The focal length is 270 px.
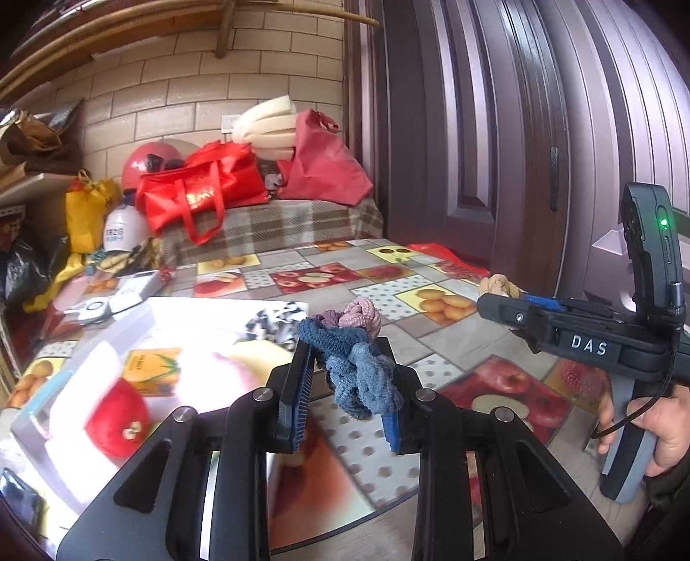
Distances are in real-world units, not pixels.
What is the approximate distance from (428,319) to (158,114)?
122.8cm

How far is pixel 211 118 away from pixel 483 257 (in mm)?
1188

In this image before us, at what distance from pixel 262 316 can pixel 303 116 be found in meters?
0.715

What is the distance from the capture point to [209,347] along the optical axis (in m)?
0.248

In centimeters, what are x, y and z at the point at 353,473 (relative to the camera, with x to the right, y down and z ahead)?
(0.9, 13.5, 15.3)

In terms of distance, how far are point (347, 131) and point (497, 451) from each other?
1.207m

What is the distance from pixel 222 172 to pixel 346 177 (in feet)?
1.274

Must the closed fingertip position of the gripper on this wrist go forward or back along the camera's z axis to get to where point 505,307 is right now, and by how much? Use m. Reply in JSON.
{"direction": "forward", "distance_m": 0.025}

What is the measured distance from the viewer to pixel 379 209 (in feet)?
3.215

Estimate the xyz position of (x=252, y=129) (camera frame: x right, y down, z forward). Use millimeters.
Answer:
(-297, -512, 748)

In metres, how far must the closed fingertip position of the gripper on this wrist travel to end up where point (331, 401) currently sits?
0.120

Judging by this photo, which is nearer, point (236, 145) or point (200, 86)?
point (236, 145)

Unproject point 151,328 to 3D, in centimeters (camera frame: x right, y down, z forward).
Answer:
(-28.1, 6.8, 31.7)

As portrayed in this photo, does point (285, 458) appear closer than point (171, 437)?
No

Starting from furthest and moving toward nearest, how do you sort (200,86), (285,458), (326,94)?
1. (326,94)
2. (200,86)
3. (285,458)

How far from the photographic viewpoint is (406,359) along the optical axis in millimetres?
283

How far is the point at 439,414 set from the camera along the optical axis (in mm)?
69

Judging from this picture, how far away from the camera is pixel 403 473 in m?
0.150

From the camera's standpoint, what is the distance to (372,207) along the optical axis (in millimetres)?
883

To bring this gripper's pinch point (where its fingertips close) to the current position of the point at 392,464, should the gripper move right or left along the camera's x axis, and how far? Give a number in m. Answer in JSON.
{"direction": "right", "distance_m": 0.038}

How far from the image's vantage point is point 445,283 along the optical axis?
19.03 inches

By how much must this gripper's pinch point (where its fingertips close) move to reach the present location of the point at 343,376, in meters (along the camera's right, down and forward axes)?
(0.001, 0.000, -0.036)

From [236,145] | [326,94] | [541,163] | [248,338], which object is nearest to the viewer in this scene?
[248,338]

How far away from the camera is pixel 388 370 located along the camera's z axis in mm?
86

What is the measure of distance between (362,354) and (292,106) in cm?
91.6

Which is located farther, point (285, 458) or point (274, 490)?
point (285, 458)

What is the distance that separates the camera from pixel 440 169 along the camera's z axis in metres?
0.888
